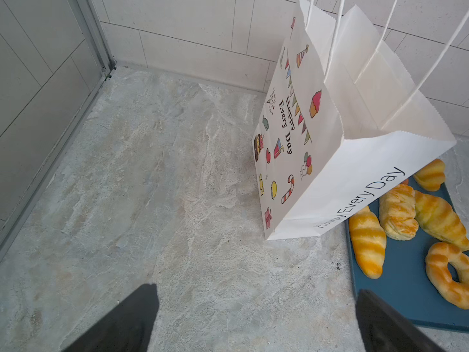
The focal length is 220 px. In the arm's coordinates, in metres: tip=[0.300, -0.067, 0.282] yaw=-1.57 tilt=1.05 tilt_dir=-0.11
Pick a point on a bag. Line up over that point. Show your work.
Bag: at (363, 144)
Where the gripper would land: (218, 314)
Offset right in the image ≈ 0.093 m
Offset up in the image ≈ 0.104 m
Image right, in the arm's axes = (cos(yaw), sin(yaw)) = (cos(-1.57), sin(-1.57)) = (0.001, -1.000)
Image up, in the arm's axes = (-sin(yaw), cos(yaw)) = (1.000, 0.001)
Move = offset right × image right + offset up × image up = 0.093 × (0.001, -1.000) + 0.104 × (1.000, 0.001) = (0.104, -0.093) m
Target = tip + move = (0.300, -0.067) + (0.104, -0.093) = (0.404, -0.160) m
Distance to move = √(0.104² + (-0.093)²) = 0.140 m
Already lined up (within 0.02 m)? 0.140 ≥ 0.02, so no
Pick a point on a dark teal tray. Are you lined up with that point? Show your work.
Dark teal tray: at (404, 288)
Where the gripper would land: (218, 314)
Offset right in the image ≈ 0.334 m
Offset up in the image ≈ 0.036 m
Image right, in the arm's axes = (cos(yaw), sin(yaw)) = (cos(-1.57), sin(-1.57)) = (0.001, -1.000)
Image up, in the arm's axes = (-sin(yaw), cos(yaw)) = (1.000, 0.001)
Move = offset right × image right + offset up × image up = 0.334 × (0.001, -1.000) + 0.036 × (1.000, 0.001) = (0.036, -0.334) m
Target = tip + move = (0.300, -0.067) + (0.036, -0.334) = (0.336, -0.401) m
Distance to move = √(0.036² + (-0.334)²) = 0.336 m
Lined up (within 0.02 m)? 0.336 ≥ 0.02, so no
